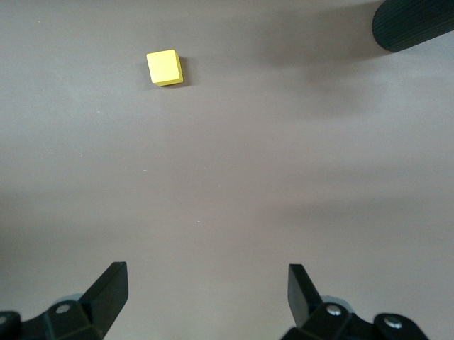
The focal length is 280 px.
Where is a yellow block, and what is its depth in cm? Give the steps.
Location: (164, 65)
Opposite edges: (161, 51), (168, 84)
Span in the image = sqrt((168 - 161)**2 + (84 - 51)**2) = 34 px
Real span ~ 5.4 cm
Distance = focal length * real span / span in the image = 280 * 5.4 / 34 = 44.5 cm
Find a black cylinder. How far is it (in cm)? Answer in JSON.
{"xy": [404, 24], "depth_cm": 40.0}
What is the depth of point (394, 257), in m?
0.587
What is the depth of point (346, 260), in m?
0.590
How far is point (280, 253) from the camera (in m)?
0.588
